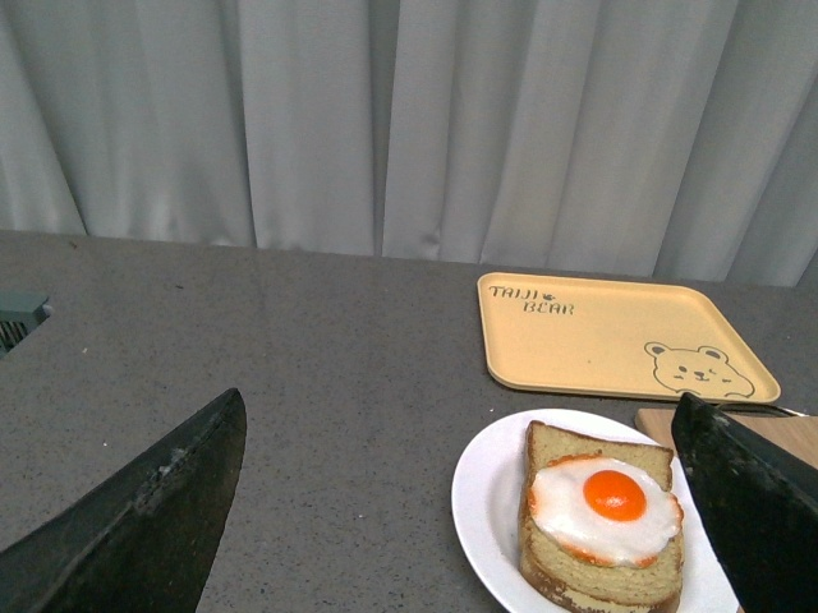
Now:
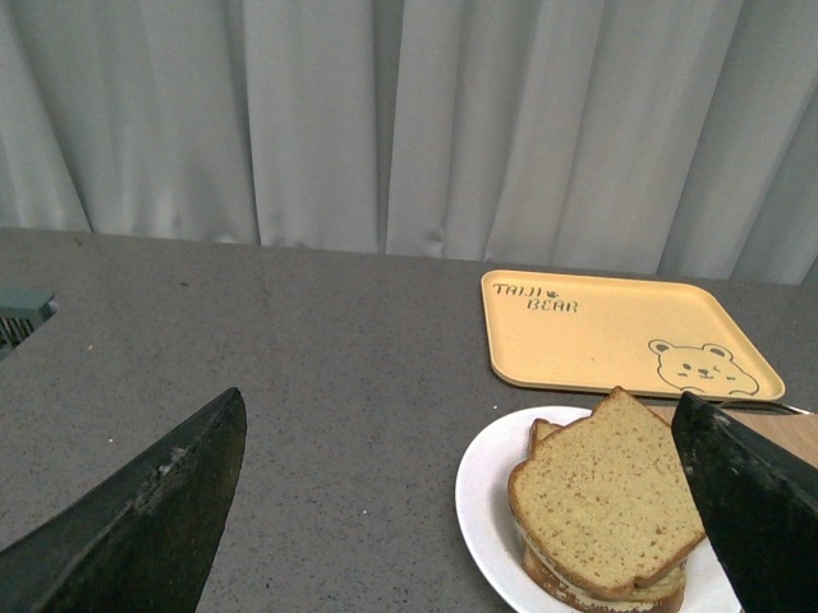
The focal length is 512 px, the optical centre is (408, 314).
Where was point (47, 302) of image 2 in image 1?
[42, 305]
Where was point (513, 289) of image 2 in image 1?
[509, 291]
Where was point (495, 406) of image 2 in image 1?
[491, 409]
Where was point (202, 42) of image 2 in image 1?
[198, 45]
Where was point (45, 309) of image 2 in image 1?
[39, 312]
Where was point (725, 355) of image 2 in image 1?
[721, 358]
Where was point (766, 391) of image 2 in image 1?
[761, 393]
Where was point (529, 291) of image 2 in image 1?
[526, 294]
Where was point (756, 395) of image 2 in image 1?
[751, 397]
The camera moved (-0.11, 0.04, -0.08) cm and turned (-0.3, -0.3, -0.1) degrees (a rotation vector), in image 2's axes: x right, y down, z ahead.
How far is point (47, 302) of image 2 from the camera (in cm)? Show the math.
Match in image 1: (42, 305)
Lens distortion: small
Corrected for the turn = (42, 305) rotated by (0.3, 0.3, 0.1) degrees = (46, 302)
Shift in x = 46 - 47 = -1 px, too small to triangulate
Depth by eye: about 60.6 cm
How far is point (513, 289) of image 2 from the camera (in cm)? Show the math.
Match in image 1: (509, 291)
Lens distortion: small
Corrected for the turn = (509, 291) rotated by (0.3, 0.3, 0.1) degrees = (512, 288)
Shift in x = 512 - 513 = -1 px, too small to triangulate
Depth by eye: about 68.5 cm
